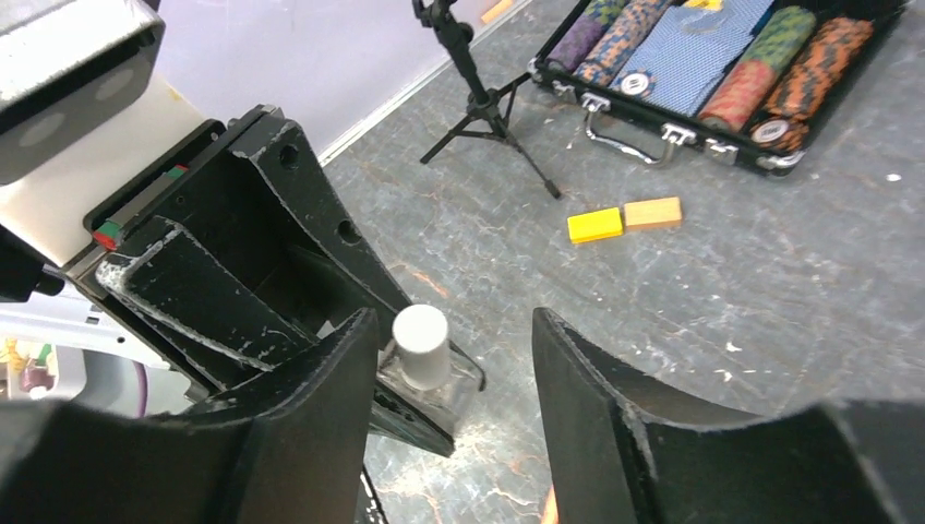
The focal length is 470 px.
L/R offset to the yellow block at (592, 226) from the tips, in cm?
For the yellow block at (592, 226): 13.5 cm to the right.
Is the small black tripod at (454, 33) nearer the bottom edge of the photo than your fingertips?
No.
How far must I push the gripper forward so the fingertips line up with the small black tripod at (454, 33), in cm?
34.7 cm from the fingertips.
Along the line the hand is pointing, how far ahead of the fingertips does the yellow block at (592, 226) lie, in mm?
That'd be 247 mm.
